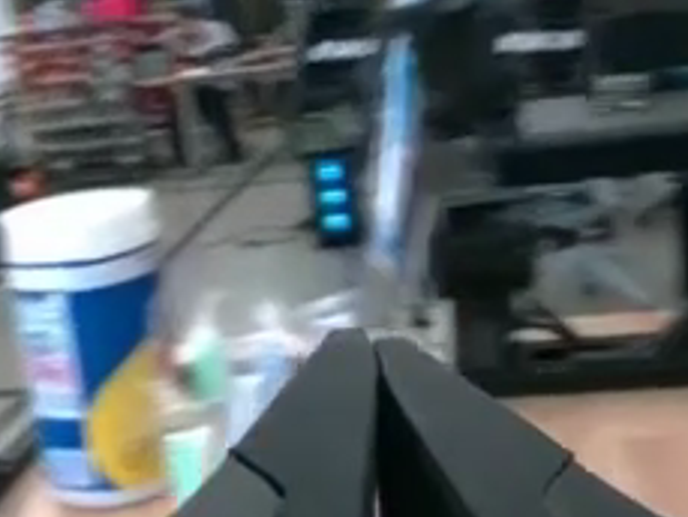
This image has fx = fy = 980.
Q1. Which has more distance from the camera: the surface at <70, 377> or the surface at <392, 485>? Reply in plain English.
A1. The surface at <70, 377>, by depth.

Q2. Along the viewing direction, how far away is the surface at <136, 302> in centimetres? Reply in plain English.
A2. The surface at <136, 302> sits about 57.2 cm away.

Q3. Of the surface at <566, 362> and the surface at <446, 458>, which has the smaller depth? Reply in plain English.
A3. Pretty sure it's the surface at <446, 458>.

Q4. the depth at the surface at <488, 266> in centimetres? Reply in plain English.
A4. Close to 74.0 cm.

